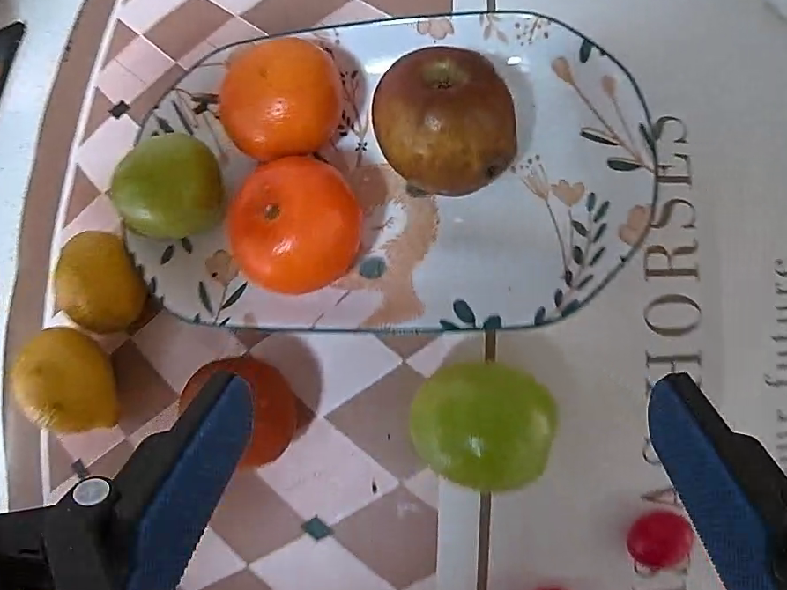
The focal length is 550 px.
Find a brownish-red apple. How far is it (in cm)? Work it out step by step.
Position in the image: (444, 121)
Opposite edges: (425, 47), (465, 194)
Apparent span = sqrt((465 - 425)**2 + (194 - 47)**2) = 152 px
Real span ~ 6.6 cm
Depth = focal length * real span / apparent span = 550 * 6.6 / 152 = 23.9 cm
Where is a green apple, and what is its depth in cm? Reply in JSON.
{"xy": [168, 187], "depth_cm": 23.7}
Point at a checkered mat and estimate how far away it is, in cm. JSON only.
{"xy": [365, 512], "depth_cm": 24.0}
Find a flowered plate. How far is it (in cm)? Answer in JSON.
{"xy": [576, 90], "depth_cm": 26.3}
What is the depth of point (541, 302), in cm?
23.3
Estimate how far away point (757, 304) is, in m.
0.239
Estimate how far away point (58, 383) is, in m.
0.223
